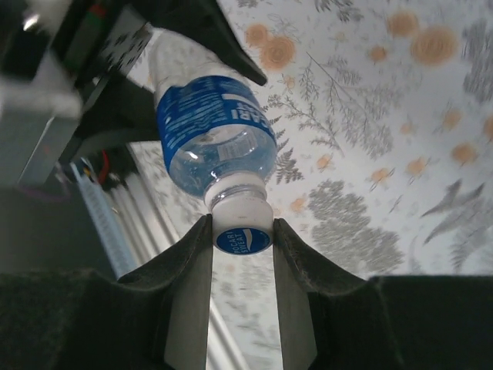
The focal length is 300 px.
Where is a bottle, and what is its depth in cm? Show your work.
Pixel: (218, 138)
Edge pixels: (163, 149), (272, 131)
Size in the image = sqrt((272 - 163)**2 + (149 - 131)**2) = 110 px
Real size ~ 5.7 cm
Depth = focal length * real size / size in the image = 300 * 5.7 / 110 = 15.5 cm
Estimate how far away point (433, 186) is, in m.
0.304
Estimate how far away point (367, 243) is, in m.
0.325
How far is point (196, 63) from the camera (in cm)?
18.0
